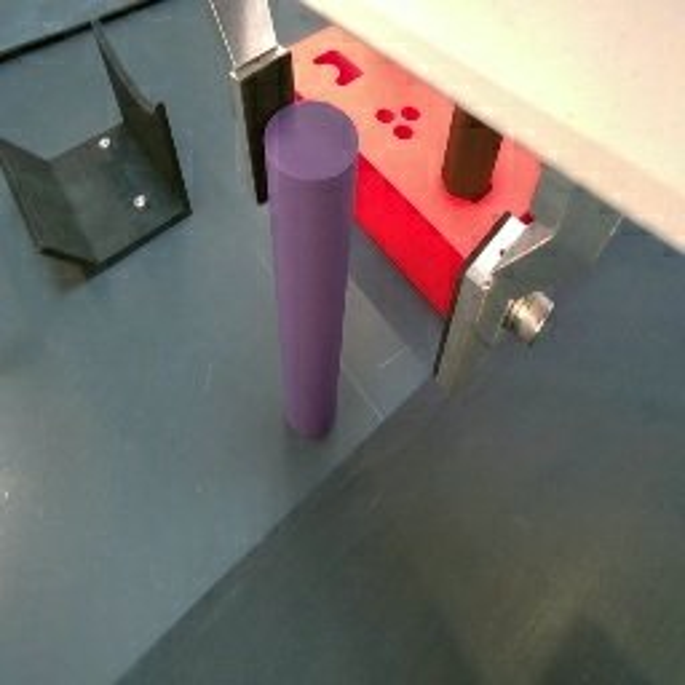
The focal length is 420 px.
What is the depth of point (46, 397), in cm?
26.8
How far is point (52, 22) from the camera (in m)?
0.461
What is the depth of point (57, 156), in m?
0.366
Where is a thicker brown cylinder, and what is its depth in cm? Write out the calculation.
Pixel: (472, 151)
Endpoints: (448, 149), (495, 160)
Size in pixels = √((495 − 448)² + (160 − 149)²) = 48 px
True size ≈ 3.0 cm
Depth = focal length × true size ÷ size in pixels = 420 × 3.0 ÷ 48 = 26.2 cm
